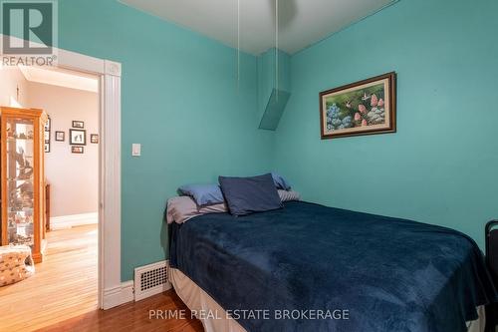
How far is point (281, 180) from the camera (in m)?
2.678
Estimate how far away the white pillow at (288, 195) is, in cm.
257.2
